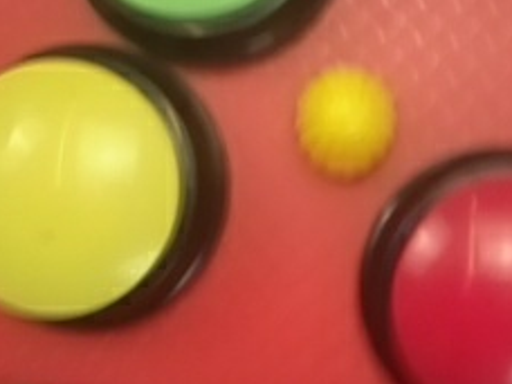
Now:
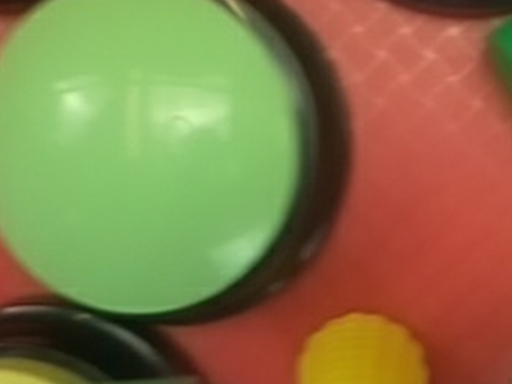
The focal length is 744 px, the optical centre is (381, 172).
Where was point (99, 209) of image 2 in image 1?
out of view
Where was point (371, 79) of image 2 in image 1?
out of view
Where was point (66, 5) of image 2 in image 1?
out of view
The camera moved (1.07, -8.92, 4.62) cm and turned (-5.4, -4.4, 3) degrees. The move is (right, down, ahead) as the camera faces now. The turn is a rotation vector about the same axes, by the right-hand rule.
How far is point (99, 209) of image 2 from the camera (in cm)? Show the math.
Match in image 1: out of view, so can't triangulate
Depth by eye ≈ 15.4 cm
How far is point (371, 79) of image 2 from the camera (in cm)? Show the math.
Match in image 1: out of view, so can't triangulate
Depth by eye ≈ 18.3 cm
